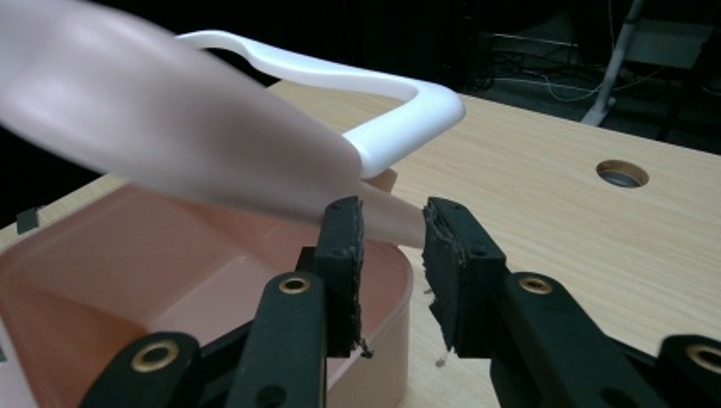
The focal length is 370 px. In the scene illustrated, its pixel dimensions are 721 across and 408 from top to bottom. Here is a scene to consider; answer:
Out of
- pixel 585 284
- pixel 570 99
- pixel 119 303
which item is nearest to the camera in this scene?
pixel 119 303

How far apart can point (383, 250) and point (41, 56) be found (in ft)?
0.523

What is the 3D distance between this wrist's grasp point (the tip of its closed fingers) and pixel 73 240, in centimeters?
23.8

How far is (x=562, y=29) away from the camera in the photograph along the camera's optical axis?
190.7 cm

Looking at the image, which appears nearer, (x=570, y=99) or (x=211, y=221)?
(x=211, y=221)

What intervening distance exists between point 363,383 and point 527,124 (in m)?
0.429

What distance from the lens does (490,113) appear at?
522 millimetres

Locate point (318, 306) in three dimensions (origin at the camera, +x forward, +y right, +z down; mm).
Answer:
(63, -7, 18)

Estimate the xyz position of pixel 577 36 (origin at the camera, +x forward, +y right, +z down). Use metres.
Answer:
(1.783, 1.057, -0.812)

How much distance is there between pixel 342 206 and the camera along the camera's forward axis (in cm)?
9.5

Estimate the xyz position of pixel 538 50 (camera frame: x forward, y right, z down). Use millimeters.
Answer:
(2039, 990, -851)

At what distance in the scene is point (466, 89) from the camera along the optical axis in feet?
5.943

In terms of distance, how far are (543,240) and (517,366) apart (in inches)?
12.33

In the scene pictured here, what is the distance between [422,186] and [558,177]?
150 mm

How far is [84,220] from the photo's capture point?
0.244 meters

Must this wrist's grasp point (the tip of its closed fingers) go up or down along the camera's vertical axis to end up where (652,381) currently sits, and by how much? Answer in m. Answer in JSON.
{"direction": "down", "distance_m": 0.022}

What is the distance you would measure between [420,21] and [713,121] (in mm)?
1229

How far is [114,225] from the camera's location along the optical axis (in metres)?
0.259

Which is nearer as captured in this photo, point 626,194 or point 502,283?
point 502,283

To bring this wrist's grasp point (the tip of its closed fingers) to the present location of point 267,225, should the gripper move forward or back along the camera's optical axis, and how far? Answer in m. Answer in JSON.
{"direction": "forward", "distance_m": 0.204}

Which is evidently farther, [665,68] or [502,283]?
[665,68]

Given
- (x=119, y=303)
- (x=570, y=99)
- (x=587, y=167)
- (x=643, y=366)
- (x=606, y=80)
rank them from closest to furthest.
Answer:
(x=643, y=366), (x=119, y=303), (x=587, y=167), (x=606, y=80), (x=570, y=99)

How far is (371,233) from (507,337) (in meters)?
0.074

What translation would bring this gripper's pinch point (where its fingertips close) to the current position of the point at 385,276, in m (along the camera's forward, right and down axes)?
(0.105, 0.006, 0.036)

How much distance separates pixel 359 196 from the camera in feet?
0.365

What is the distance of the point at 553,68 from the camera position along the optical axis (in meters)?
1.912

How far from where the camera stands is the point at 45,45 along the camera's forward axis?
0.250ft
